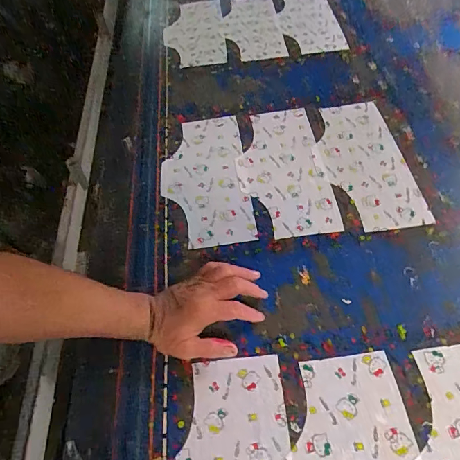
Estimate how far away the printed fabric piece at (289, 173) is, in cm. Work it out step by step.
Opposite edges: (262, 113), (303, 236)
Real size ≈ 23.2 cm
Size in the image = sqrt((303 - 262)^2 + (236 - 113)^2) = 130 px
Focal length ≈ 390 px
Distance from the camera = focal length * real size / size in the image = 390 * 23.2 / 130 = 69.6 cm
